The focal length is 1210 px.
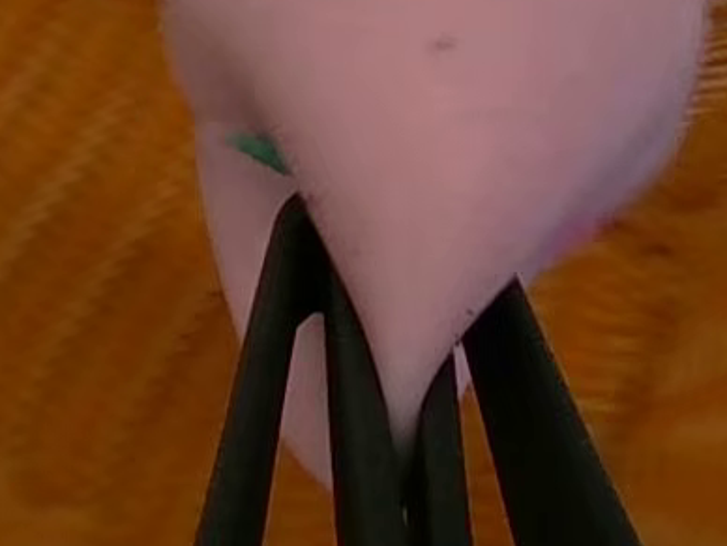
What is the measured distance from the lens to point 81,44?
319 millimetres

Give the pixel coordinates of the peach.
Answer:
[433, 53]

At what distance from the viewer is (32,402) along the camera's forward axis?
0.287m

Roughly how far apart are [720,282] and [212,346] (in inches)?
4.65

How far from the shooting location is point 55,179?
30.6cm

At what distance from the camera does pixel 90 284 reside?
0.298 m

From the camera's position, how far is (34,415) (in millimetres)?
286

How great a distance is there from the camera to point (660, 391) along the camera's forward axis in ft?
0.911

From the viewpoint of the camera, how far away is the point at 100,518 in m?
0.279

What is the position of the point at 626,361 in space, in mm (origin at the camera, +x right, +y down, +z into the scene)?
(60, 20, 288)

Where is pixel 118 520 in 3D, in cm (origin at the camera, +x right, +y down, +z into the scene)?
(-5.8, 5.8, 27.9)

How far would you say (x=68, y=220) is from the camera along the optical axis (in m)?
0.303
